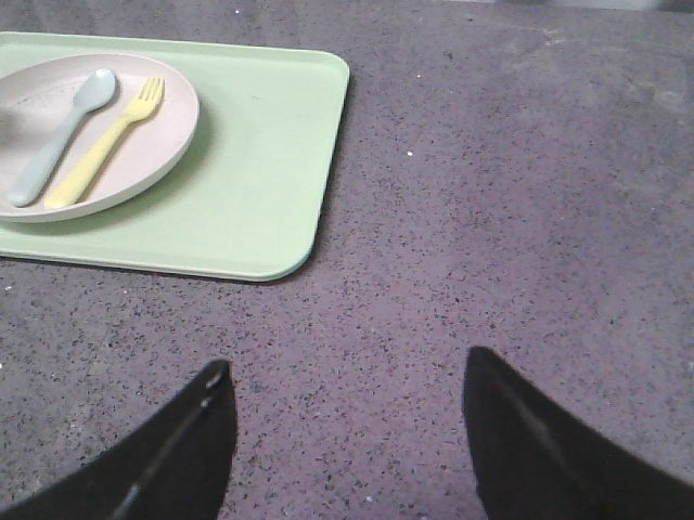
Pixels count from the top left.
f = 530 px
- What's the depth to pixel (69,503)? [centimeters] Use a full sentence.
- From the viewpoint of this photo, pixel (69,503) is 6.5 cm away.
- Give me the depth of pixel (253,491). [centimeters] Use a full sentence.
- The estimated depth of pixel (253,491) from the camera is 27.1 cm.
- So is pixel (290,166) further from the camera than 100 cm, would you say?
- no
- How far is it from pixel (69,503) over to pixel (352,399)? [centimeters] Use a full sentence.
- The vector from pixel (69,503) to pixel (352,399) has a length of 24.5 cm.
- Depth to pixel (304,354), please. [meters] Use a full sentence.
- The range from the camera to pixel (304,354) is 0.319 m.
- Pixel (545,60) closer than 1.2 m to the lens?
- yes
